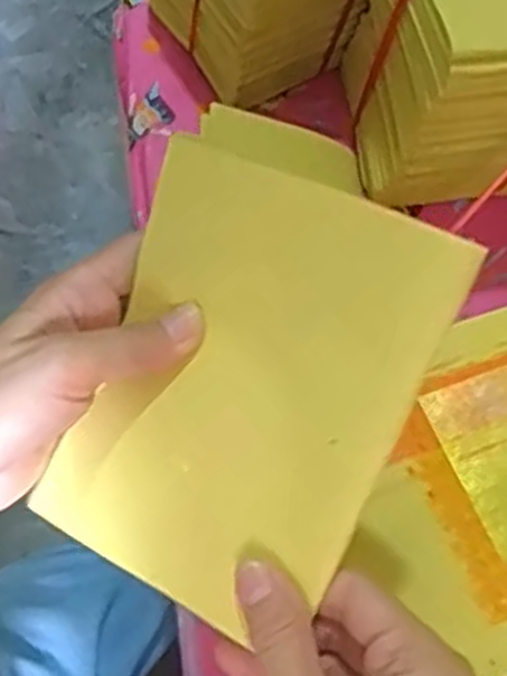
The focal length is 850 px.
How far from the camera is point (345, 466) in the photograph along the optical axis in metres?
0.30

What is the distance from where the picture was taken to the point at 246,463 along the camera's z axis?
31.2 cm

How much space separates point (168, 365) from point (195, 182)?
68 millimetres

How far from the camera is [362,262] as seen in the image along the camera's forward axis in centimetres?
29.0

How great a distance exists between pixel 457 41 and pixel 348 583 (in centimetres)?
28.3

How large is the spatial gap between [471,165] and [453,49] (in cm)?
10.7

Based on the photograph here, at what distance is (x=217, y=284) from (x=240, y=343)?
2.3 cm

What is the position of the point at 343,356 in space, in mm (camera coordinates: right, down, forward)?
(31, 6, 298)

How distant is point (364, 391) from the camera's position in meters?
0.29

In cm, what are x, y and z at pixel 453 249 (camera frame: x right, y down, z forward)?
(6.4, -2.8, 27.6)

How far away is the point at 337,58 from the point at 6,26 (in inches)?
44.00

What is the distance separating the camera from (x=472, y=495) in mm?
424

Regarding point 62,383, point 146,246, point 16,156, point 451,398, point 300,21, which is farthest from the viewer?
point 16,156

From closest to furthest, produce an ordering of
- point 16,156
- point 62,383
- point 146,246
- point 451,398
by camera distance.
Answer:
1. point 62,383
2. point 146,246
3. point 451,398
4. point 16,156

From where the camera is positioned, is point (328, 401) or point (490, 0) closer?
point (328, 401)

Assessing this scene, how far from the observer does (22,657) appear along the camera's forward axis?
0.60 meters

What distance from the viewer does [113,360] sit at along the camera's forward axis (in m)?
0.30

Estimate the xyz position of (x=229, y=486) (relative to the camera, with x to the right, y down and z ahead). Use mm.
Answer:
(-9, 55, 314)

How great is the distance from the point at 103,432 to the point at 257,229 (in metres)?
0.10

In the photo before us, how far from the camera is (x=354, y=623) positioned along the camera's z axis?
0.29 meters

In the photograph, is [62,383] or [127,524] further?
[127,524]

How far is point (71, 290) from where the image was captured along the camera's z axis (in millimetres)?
315

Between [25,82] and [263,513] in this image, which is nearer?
[263,513]
